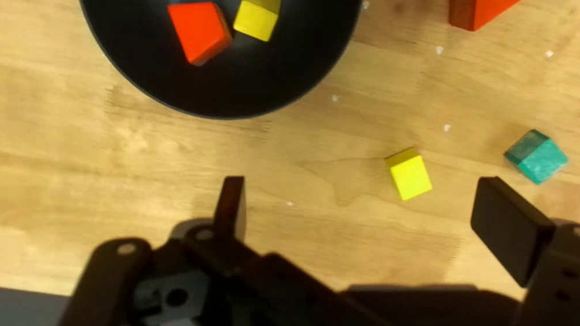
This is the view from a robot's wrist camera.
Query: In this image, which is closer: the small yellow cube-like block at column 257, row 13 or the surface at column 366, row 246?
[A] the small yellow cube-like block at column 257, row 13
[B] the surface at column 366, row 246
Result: A
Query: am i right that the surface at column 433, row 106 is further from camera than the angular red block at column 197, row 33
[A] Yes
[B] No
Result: A
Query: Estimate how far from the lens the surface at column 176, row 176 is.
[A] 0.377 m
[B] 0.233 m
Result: A
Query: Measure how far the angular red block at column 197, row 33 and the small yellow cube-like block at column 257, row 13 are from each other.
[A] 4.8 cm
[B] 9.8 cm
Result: A
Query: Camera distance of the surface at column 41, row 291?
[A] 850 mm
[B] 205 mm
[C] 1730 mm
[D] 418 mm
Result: D
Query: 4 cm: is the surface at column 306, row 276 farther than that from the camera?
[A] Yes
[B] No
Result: A
